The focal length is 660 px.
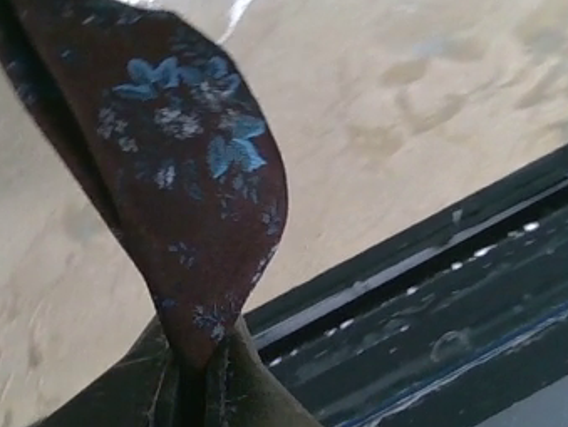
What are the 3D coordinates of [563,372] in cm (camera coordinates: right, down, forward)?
(14.8, 8.5, 35.8)

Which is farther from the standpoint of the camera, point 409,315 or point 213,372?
point 409,315

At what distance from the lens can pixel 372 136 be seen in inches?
9.52

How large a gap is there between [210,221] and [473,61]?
0.514 feet

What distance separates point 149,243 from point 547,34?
0.19 meters

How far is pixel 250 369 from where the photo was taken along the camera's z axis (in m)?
0.10

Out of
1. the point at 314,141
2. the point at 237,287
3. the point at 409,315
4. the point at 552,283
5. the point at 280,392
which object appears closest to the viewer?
the point at 280,392

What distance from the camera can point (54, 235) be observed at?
0.699 ft

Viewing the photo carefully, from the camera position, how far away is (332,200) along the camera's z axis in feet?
0.82

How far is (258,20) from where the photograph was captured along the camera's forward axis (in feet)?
0.67

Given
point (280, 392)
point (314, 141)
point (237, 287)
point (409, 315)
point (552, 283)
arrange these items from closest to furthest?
point (280, 392) → point (237, 287) → point (314, 141) → point (409, 315) → point (552, 283)

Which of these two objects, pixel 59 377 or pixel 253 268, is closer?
pixel 253 268

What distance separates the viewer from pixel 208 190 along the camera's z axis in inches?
4.86

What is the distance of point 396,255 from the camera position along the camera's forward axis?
0.911 feet

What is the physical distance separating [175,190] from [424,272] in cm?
18.8

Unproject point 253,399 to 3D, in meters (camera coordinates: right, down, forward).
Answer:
(-0.004, 0.025, 0.090)

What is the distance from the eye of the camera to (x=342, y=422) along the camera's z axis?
313mm

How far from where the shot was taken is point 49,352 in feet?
0.78

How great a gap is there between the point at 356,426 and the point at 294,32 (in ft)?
0.64

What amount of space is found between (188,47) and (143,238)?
50 millimetres

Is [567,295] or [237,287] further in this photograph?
[567,295]

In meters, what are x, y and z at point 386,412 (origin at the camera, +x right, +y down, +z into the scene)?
(0.049, 0.096, 0.318)

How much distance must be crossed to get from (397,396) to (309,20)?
7.49 inches
